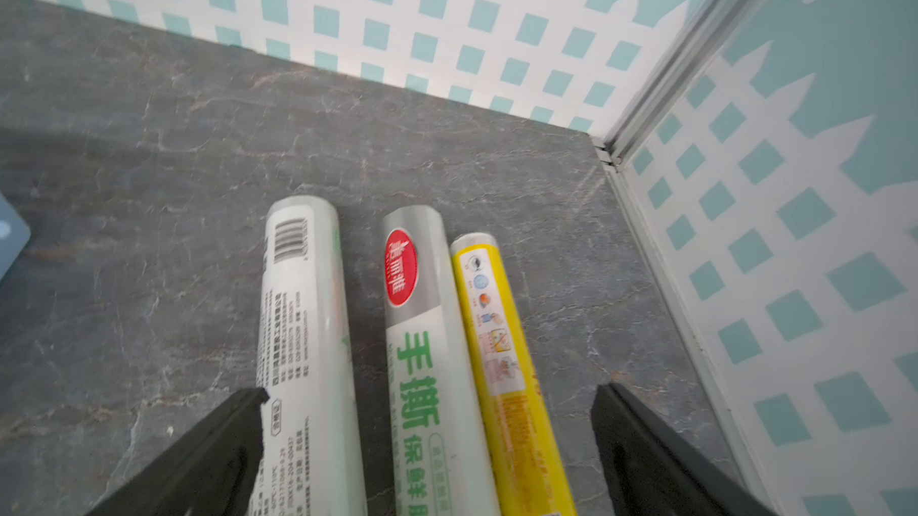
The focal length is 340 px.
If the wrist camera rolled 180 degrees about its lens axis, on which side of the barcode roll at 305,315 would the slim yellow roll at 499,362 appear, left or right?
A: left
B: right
A
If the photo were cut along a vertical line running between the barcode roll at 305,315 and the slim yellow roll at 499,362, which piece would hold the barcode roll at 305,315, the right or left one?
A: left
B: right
A
